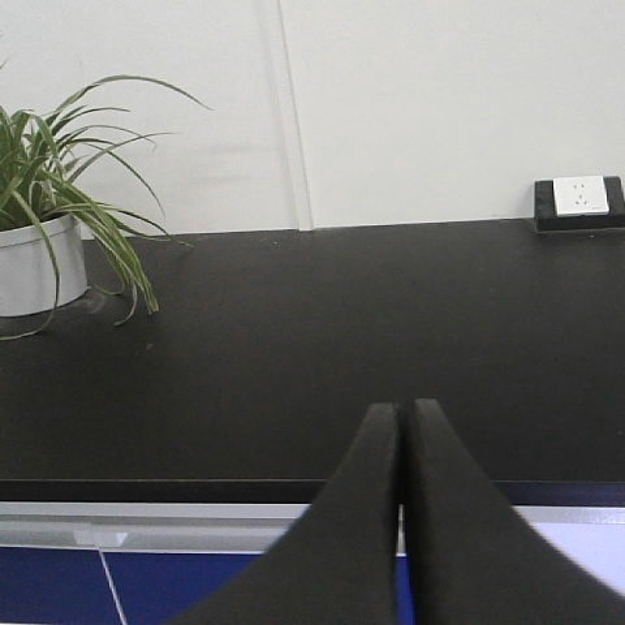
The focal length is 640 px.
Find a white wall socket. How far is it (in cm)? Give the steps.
Position in the image: (580, 194)
Edges: (555, 197), (606, 194)
Apparent span = √((606 - 555)² + (197 - 194)²) = 51 px
True span ≈ 8.5 cm
Depth = focal length × true span / apparent span = 640 × 8.5 / 51 = 106.7 cm
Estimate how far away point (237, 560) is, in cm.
60.8
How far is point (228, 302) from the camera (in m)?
0.91
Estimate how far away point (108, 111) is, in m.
1.19
